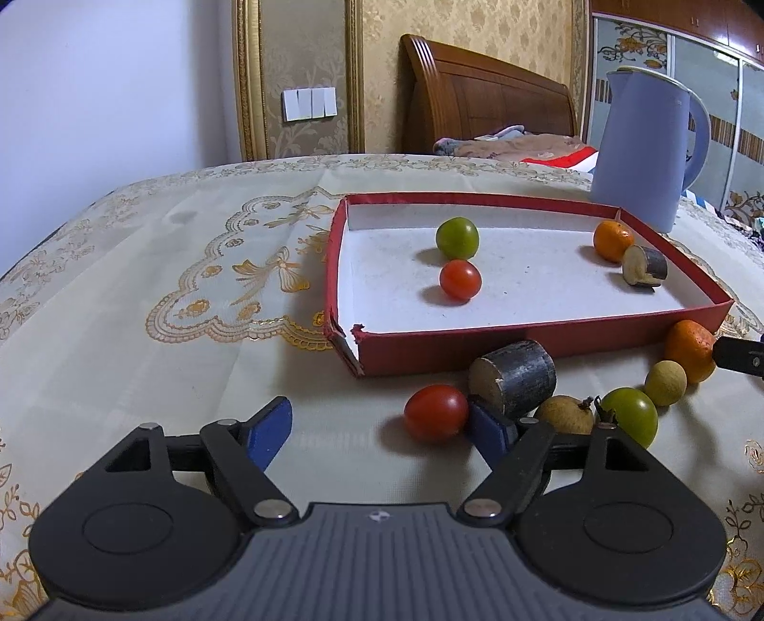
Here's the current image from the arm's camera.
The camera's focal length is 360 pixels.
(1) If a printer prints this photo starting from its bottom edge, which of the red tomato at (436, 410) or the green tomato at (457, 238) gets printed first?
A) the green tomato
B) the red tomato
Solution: B
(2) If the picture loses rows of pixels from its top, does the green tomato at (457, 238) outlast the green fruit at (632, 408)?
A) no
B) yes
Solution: A
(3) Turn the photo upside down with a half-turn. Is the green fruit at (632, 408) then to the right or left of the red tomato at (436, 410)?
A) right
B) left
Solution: B
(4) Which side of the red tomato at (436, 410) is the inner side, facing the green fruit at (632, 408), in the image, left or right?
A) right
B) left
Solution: A
